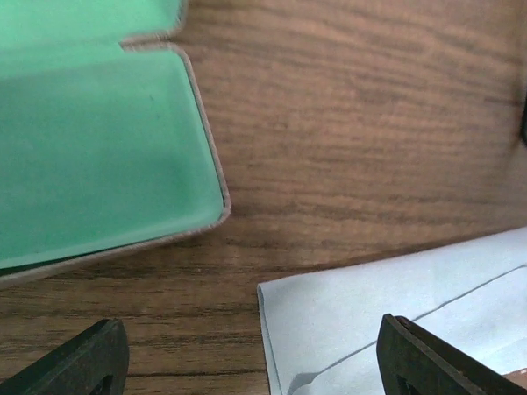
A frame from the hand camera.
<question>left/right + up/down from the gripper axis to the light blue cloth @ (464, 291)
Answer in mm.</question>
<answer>93 mm right / 22 mm down</answer>
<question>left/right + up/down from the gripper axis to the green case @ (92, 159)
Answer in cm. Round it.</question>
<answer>6 cm left / 4 cm up</answer>
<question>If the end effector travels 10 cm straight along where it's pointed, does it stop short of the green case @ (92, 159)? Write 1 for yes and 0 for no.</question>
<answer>0</answer>
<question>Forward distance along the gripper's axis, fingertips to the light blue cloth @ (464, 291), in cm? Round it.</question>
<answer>5 cm</answer>
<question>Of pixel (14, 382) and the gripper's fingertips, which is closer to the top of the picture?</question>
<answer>the gripper's fingertips</answer>
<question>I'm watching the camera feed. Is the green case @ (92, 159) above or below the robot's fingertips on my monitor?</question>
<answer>above</answer>
